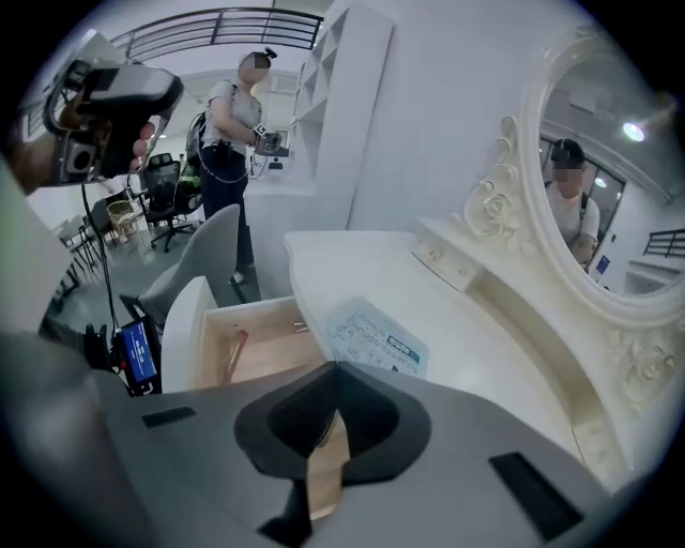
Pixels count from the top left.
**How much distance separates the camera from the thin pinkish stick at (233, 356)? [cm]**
Estimated at 24.8 cm.

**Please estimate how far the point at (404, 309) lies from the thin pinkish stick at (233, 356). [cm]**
I get 30.8 cm.

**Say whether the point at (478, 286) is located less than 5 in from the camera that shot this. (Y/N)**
N.

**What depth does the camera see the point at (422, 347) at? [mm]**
It's roughly 185 mm from the lens.

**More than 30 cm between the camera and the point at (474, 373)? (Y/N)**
N.

